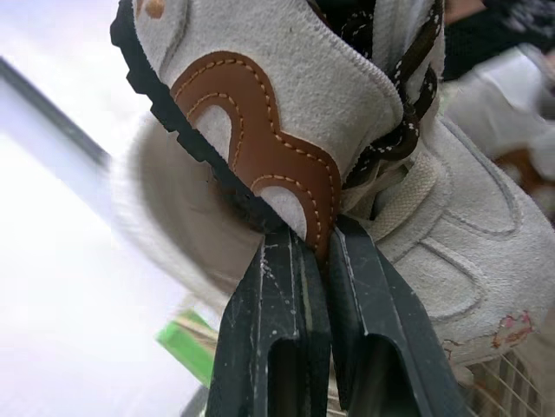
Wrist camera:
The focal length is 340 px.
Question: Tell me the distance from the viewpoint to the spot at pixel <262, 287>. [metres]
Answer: roughly 0.066m

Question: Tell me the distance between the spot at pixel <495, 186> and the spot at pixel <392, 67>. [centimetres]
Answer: roughly 6.5cm

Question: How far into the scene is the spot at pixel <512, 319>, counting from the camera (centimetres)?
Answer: roughly 10.3cm

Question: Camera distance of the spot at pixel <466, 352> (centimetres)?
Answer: roughly 10.4cm

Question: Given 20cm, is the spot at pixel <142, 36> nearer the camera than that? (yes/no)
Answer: yes

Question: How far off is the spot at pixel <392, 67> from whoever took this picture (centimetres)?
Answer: roughly 8.1cm

